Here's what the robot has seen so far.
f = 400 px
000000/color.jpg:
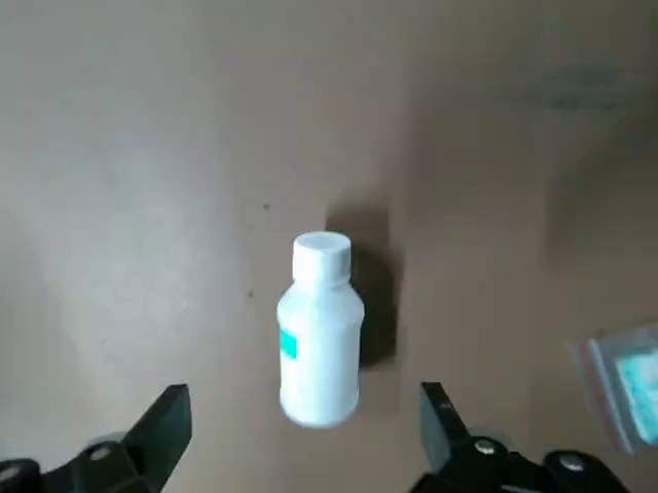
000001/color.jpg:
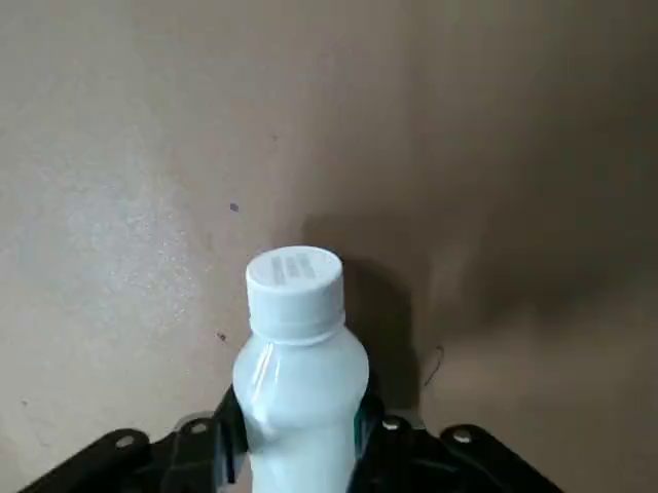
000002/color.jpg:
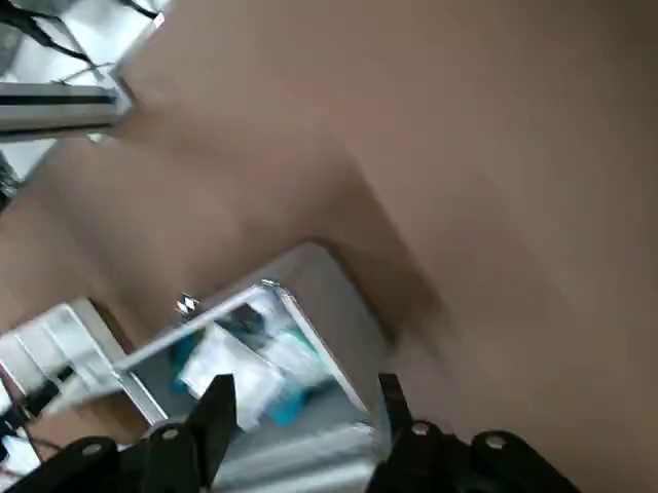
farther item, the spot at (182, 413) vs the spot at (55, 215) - the spot at (55, 215)
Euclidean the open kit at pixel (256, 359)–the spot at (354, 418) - 0.12 m
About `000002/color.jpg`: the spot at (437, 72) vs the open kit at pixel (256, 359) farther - the open kit at pixel (256, 359)
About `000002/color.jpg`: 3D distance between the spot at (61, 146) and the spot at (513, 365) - 0.60 m
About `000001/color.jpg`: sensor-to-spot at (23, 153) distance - 0.13 m
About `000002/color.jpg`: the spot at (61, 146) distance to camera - 0.50 m
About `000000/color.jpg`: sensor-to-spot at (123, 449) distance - 0.10 m
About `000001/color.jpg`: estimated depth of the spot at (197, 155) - 0.13 m
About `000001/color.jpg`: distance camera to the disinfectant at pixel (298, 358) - 0.11 m
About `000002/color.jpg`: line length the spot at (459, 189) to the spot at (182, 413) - 0.40 m
